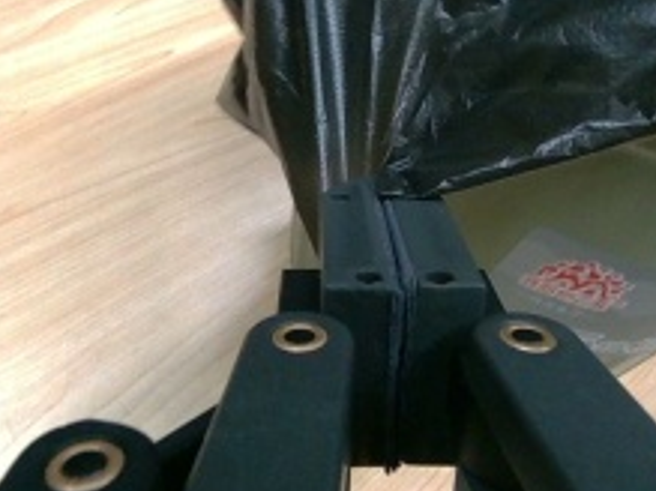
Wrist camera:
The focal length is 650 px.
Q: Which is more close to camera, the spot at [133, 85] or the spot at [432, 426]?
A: The spot at [432, 426]
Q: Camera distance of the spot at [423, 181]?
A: Approximately 12.1 centimeters
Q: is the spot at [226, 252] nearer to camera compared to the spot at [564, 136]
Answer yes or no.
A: No
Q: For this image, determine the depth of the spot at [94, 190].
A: Approximately 31.0 centimeters
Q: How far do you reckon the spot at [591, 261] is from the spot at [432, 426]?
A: Approximately 10.6 centimeters
